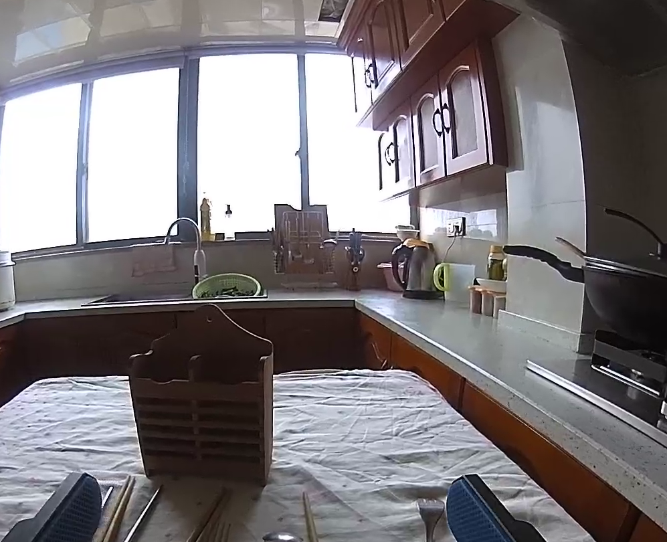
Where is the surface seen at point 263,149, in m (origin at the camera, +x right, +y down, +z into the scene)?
(-0.378, -0.714, 2.303)

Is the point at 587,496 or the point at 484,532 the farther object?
the point at 587,496

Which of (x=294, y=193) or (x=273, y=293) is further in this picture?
(x=294, y=193)

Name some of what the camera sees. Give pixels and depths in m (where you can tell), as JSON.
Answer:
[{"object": "slatted wooden utensil holder", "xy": [203, 409], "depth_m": 0.379}, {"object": "cloth-covered table", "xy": [365, 432], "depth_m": 0.520}, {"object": "stove", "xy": [645, 371]}, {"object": "green basket", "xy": [228, 288]}]

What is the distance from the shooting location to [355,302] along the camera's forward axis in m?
1.601

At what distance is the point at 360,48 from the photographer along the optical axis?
6.455 ft

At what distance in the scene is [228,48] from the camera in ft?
7.208

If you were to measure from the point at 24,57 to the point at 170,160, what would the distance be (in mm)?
1210

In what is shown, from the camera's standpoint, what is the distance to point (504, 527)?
2.87 inches

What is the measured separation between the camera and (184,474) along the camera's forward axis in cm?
38.4

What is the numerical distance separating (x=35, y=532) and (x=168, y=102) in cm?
256.5

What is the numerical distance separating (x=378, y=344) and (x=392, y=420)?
0.742m

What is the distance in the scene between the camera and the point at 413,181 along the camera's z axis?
170.3cm

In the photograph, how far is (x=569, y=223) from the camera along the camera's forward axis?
0.840 metres

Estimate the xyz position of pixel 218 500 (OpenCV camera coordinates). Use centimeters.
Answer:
(-10.9, 22.1, 34.5)

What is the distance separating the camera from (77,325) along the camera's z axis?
4.701 feet

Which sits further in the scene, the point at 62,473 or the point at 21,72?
the point at 21,72

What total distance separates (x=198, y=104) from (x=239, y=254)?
992mm
